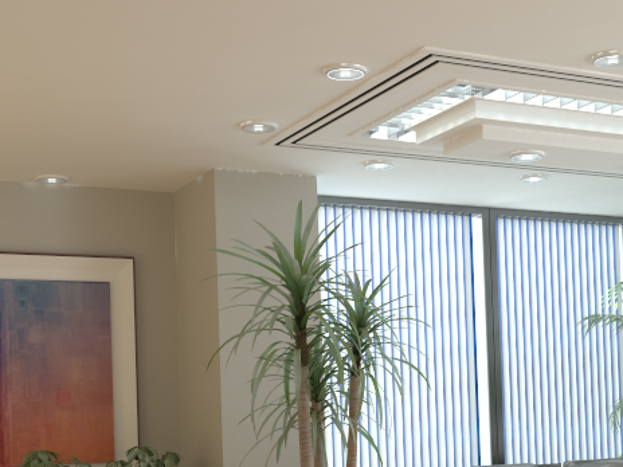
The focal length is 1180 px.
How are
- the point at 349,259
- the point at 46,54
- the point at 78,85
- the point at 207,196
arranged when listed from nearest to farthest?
the point at 46,54, the point at 78,85, the point at 207,196, the point at 349,259

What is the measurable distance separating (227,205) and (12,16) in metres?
3.22

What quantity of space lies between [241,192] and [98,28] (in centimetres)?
305

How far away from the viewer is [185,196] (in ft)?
30.2

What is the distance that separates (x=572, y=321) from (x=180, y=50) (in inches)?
226

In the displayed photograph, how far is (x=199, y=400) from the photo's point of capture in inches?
346

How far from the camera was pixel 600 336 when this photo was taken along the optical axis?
424 inches

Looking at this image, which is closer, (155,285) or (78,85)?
(78,85)

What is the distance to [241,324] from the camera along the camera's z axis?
8516mm

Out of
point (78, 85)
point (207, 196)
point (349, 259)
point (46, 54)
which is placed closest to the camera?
point (46, 54)

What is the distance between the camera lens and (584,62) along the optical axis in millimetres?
6276

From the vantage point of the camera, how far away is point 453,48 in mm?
6046

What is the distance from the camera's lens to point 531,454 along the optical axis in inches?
403

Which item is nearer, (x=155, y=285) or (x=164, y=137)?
(x=164, y=137)

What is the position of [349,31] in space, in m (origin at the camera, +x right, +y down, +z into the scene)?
(0.19, -0.95, 5.78)

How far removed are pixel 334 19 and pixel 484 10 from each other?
2.24 ft

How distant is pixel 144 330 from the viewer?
9.19 m

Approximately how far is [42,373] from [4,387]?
279 mm

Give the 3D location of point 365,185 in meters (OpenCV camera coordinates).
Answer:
(0.43, -0.36, 9.34)

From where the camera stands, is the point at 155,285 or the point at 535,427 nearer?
the point at 155,285

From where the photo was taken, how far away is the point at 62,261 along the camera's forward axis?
8.98m

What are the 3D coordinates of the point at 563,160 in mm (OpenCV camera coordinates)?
(1637, -478, 7709)

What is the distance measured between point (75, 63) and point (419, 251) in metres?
4.49
